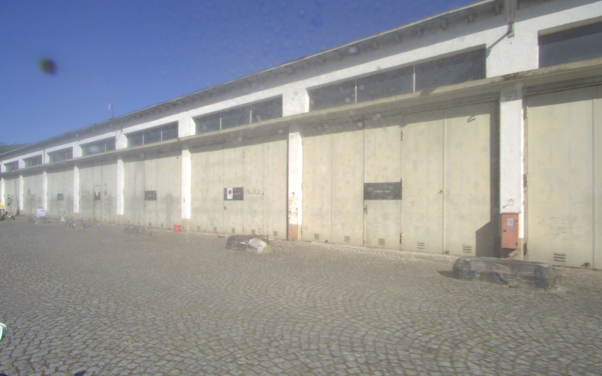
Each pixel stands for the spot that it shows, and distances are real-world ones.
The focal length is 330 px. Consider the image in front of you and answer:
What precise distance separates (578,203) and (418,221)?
3191 millimetres

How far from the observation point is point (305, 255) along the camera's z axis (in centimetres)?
829

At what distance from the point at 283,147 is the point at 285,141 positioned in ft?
0.73

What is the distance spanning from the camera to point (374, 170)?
929 cm

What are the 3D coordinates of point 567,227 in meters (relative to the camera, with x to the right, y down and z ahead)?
(5.47, 0.77, 6.78)

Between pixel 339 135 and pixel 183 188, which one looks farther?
pixel 183 188

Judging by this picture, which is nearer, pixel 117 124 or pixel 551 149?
pixel 551 149

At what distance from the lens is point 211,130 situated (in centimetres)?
1536

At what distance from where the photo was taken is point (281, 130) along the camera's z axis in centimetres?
1137

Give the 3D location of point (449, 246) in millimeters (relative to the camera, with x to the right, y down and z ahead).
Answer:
(3641, 1395, 8041)

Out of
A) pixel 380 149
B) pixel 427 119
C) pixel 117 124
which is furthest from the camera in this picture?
pixel 117 124

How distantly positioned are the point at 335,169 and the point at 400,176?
2.02 m

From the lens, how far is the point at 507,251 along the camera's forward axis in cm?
721

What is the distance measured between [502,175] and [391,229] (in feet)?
9.40

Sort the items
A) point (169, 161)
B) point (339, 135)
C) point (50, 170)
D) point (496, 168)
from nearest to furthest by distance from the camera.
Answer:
point (496, 168), point (339, 135), point (169, 161), point (50, 170)

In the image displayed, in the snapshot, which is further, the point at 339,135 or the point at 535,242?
the point at 339,135

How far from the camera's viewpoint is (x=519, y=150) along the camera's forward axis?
23.6 feet

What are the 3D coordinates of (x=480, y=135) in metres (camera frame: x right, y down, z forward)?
(4.21, -1.19, 7.78)

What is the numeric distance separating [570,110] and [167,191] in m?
14.6

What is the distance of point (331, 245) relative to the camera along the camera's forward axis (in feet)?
32.6

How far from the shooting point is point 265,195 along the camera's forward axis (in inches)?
457

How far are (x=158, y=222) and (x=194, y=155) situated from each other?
401 centimetres

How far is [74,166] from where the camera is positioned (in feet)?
72.0
